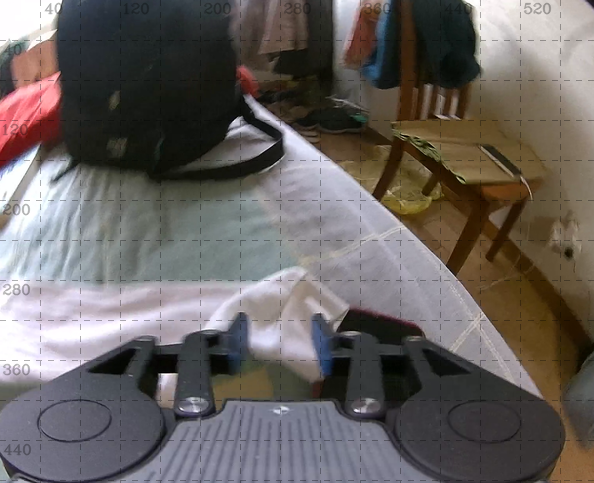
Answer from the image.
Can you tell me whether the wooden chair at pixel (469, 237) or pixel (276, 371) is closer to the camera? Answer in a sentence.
Pixel (276, 371) is the nearer one.
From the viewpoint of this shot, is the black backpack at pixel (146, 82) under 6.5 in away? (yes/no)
No
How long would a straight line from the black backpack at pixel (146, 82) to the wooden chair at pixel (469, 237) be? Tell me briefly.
Estimated: 30.5 in.
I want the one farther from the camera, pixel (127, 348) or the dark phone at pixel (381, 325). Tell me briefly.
The dark phone at pixel (381, 325).
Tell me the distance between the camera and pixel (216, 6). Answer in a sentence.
Pixel (216, 6) sits about 11.8 in away.
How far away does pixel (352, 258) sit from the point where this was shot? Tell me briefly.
Roughly 11.1 in from the viewpoint.
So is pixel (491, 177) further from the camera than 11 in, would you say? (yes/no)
Yes
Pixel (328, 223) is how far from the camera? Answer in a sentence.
I'd estimate 12.4 in.
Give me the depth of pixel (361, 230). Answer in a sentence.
The camera is 12.4 in from pixel (361, 230).
